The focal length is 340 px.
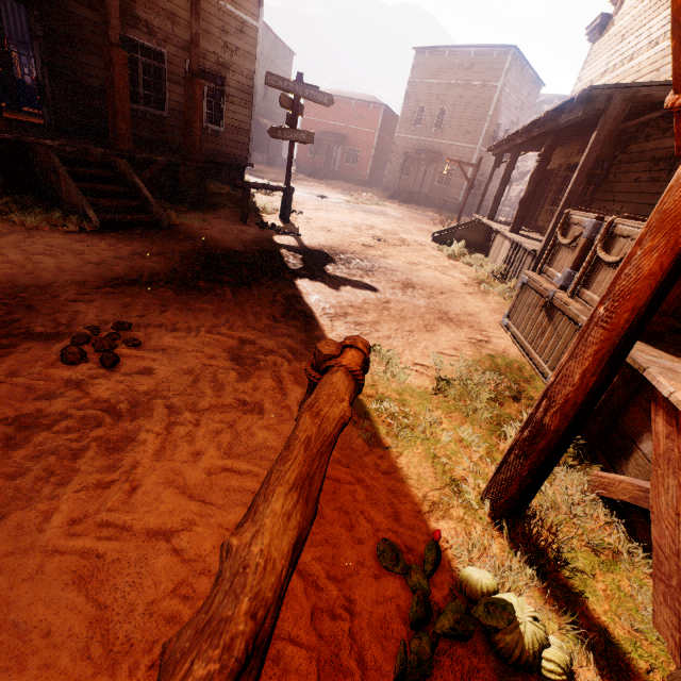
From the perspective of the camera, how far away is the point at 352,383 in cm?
146

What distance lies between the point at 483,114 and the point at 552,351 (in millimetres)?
28769

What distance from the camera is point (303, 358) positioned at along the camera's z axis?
3.26 meters

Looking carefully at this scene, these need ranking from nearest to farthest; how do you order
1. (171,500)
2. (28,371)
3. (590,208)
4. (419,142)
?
1. (171,500)
2. (28,371)
3. (590,208)
4. (419,142)

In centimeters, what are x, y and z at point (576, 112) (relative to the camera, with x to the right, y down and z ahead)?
(456, -441, 659)

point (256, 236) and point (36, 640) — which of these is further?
point (256, 236)

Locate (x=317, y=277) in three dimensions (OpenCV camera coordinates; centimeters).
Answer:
(-38, -104, 561)

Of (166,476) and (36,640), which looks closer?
(36,640)

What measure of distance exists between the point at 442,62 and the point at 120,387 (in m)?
34.2

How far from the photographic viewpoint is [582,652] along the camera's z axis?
147 cm

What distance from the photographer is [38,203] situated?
555 cm

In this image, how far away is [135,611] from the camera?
1325mm

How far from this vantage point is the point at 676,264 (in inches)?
52.7

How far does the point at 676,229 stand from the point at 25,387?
3.53 metres

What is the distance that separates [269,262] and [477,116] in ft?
91.6

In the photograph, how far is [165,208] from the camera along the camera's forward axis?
750 cm

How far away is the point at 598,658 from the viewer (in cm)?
150

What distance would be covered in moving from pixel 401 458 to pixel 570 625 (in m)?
1.12

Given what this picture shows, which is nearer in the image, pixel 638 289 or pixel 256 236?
pixel 638 289

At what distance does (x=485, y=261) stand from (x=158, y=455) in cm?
997

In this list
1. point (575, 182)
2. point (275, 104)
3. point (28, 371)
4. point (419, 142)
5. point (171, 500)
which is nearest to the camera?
point (171, 500)

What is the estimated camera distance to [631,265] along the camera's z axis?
143 centimetres

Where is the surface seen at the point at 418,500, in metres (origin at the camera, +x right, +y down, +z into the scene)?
(0.47, 0.96, 2.05)
